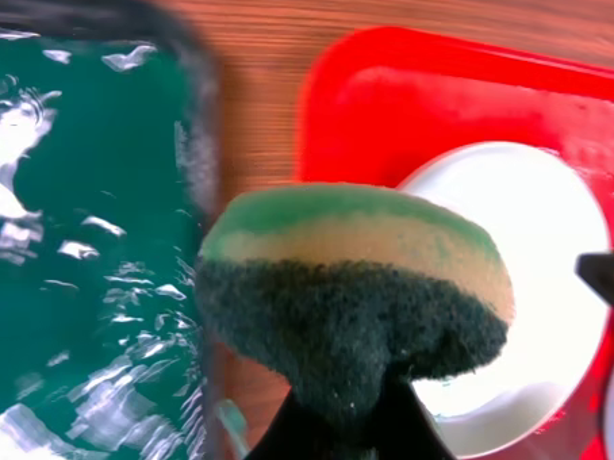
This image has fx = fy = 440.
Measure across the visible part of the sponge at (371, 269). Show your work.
Real size ≈ 4.3 cm
Edge pixels: (285, 376), (426, 202)
Apparent size = sqrt((426 - 285)^2 + (376 - 202)^2) = 224 px
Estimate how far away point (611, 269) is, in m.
0.264
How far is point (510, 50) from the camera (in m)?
0.245
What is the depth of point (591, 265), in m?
0.274
